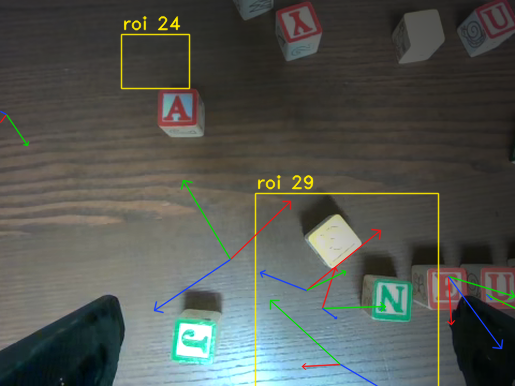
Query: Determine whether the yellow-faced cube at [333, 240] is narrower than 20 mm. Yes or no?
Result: No.
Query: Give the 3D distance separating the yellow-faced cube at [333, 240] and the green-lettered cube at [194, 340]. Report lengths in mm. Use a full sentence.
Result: The Euclidean distance from the yellow-faced cube at [333, 240] to the green-lettered cube at [194, 340] measures 123 mm.
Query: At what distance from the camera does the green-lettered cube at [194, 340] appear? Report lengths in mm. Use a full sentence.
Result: Looking through the camera, the green-lettered cube at [194, 340] is about 248 mm away.
